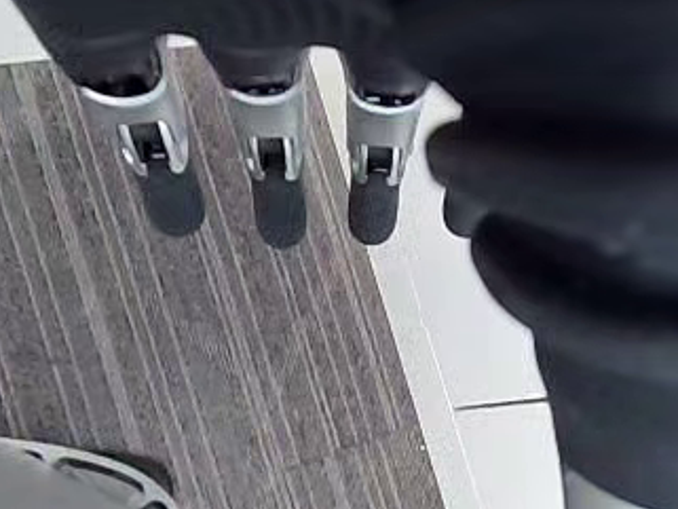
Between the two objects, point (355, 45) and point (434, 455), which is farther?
point (434, 455)

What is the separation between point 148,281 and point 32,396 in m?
0.135

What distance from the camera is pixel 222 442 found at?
1.985ft

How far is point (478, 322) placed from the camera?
1.526ft

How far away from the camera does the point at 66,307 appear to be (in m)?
0.608

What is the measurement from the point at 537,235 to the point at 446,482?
601 millimetres

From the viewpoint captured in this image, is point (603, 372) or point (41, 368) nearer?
point (603, 372)

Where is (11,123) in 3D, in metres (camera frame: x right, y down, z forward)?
(-0.286, -0.114, 0.633)

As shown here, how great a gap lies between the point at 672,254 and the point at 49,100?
2.193 ft

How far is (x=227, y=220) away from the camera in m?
0.647

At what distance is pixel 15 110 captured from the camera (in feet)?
2.086

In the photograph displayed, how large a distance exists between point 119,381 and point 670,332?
598 millimetres

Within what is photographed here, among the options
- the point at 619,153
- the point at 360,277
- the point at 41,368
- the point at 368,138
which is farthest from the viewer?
the point at 360,277

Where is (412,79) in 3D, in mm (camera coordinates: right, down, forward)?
(16, -38, 140)

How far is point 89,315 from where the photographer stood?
23.98 inches

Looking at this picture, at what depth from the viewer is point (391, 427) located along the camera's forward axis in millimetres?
635

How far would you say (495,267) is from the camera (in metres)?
0.075

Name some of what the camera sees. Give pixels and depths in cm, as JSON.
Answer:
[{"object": "floor", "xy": [1, 273], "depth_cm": 60.5}]
